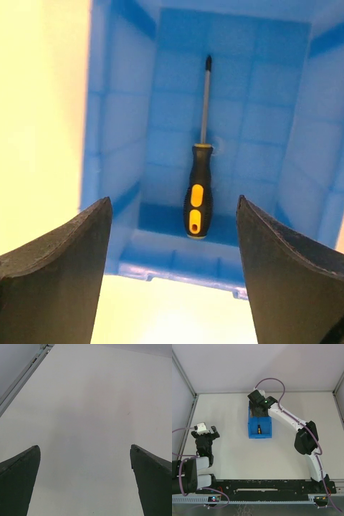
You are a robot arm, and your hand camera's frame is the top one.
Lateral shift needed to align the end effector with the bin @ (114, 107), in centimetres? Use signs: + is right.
-3.8
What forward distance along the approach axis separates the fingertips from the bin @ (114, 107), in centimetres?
7.3
